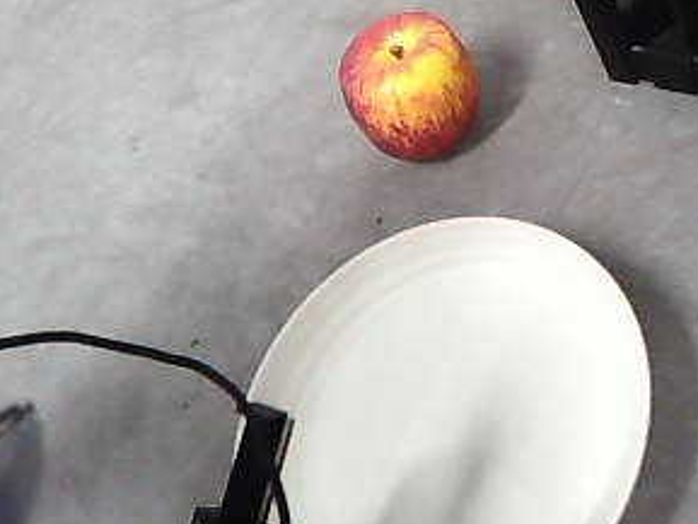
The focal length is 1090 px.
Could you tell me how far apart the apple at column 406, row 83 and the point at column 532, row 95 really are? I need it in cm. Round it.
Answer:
8 cm
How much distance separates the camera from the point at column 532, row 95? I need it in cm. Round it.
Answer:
59 cm
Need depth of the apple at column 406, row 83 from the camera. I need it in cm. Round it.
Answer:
55 cm
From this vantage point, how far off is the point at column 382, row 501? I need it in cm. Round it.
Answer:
50 cm
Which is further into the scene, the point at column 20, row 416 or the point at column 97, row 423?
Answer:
the point at column 97, row 423
